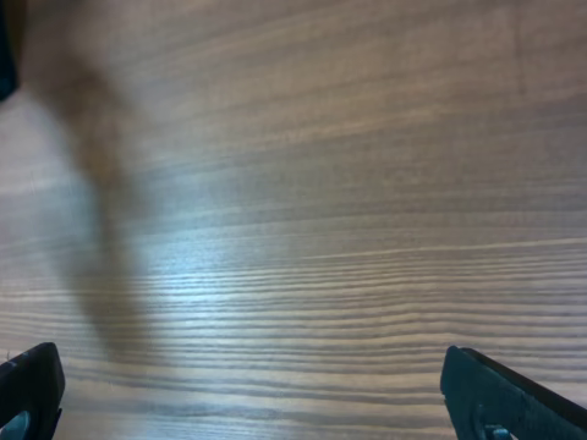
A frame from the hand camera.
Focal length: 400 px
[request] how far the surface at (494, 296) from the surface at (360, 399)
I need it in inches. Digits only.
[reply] 5.5
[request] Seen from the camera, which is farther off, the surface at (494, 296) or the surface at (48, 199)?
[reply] surface at (48, 199)
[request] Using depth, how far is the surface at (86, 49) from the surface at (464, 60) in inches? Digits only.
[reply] 18.8
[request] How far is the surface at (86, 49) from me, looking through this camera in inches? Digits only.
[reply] 20.7
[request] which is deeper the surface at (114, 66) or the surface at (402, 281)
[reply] surface at (114, 66)
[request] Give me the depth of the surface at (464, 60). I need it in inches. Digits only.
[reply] 15.0
